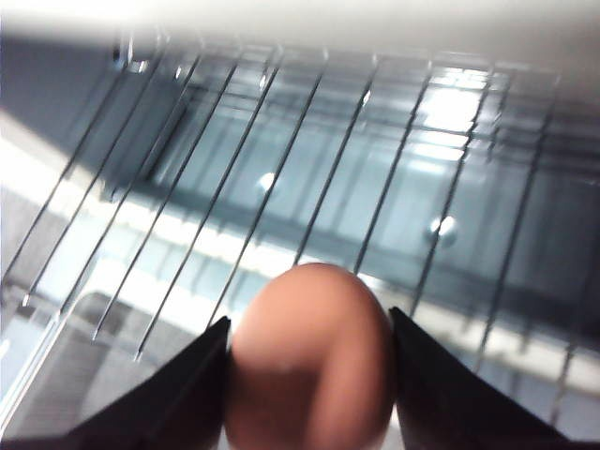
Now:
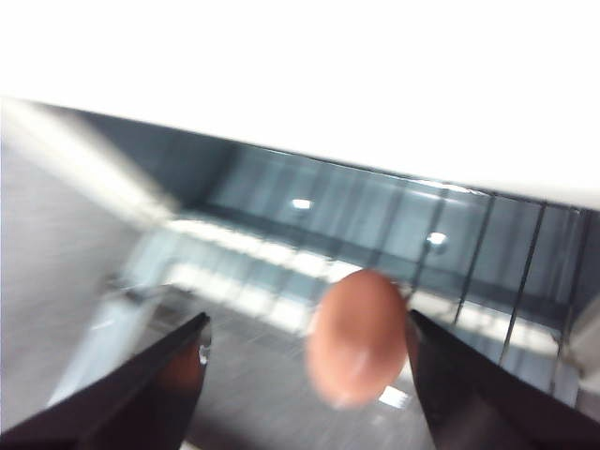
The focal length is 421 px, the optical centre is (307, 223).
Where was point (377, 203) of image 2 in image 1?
[363, 180]
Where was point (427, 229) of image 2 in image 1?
[430, 212]
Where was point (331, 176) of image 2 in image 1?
[302, 145]
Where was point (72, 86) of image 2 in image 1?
out of view
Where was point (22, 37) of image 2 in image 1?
out of view
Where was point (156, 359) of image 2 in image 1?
on the gripper
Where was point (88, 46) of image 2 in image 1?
out of view
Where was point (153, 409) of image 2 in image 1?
on the gripper
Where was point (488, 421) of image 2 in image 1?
on the gripper
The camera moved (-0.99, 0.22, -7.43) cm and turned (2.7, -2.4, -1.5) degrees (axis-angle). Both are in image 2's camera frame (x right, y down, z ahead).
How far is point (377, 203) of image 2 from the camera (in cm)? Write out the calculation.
In image 1: (363, 180)
Lens distortion: small
Corrected for the turn = (363, 180) rotated by (-2.7, 2.4, 1.5) degrees = (382, 201)
Disparity in x = 382 - 377 = 5 px, too small to triangulate
Depth by eye ≈ 30.0 cm
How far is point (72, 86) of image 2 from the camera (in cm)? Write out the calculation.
In image 1: out of view, so can't triangulate
Depth by eye ≈ 14.8 cm
